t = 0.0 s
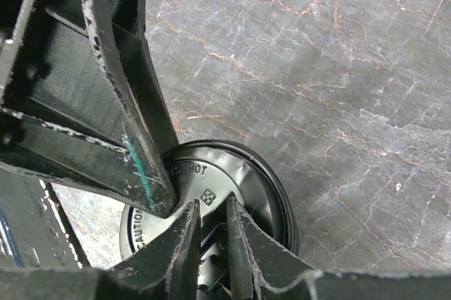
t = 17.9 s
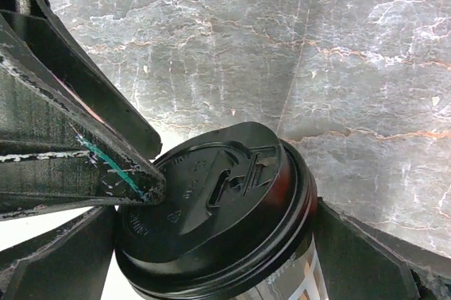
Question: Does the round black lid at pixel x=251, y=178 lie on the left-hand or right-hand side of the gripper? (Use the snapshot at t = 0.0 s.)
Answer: right

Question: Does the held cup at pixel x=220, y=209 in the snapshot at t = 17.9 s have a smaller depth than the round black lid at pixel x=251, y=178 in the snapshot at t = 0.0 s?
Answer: yep

